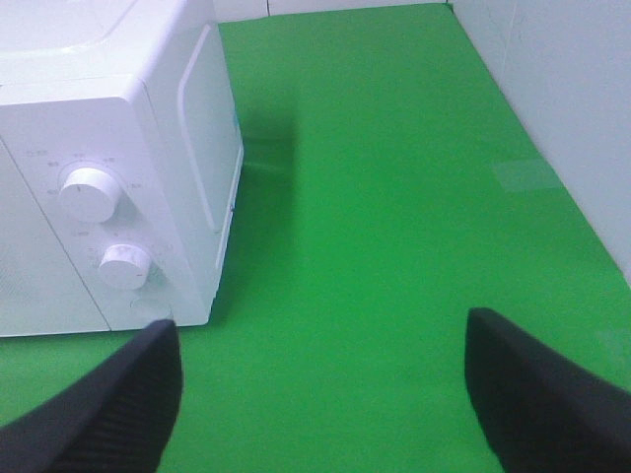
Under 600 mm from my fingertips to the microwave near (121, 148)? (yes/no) Yes
